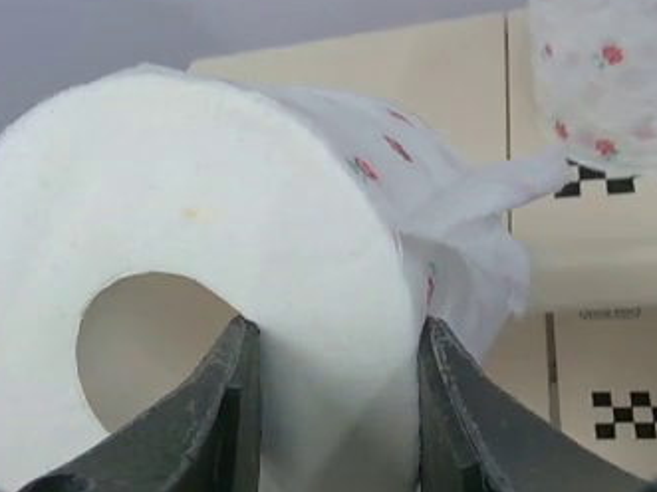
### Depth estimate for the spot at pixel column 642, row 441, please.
About 48.5 cm

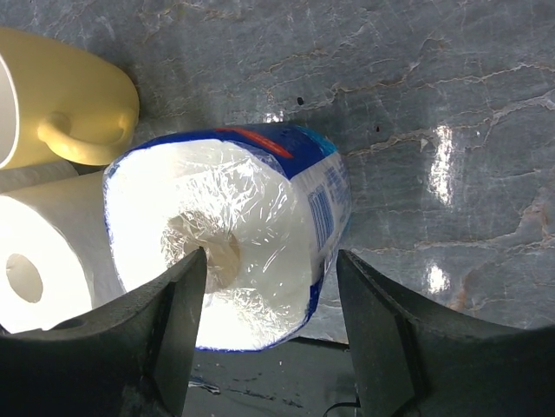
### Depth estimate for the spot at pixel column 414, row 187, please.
About 21.5 cm

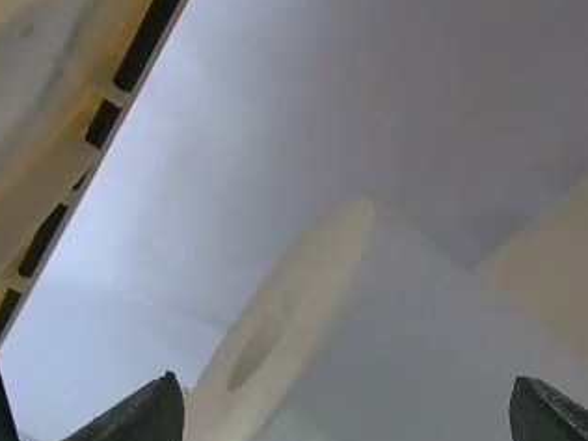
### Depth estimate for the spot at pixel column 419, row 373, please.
About 18.5 cm

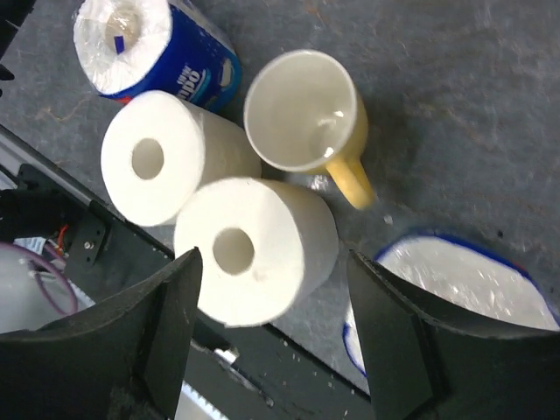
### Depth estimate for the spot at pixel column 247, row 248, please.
About 25.7 cm

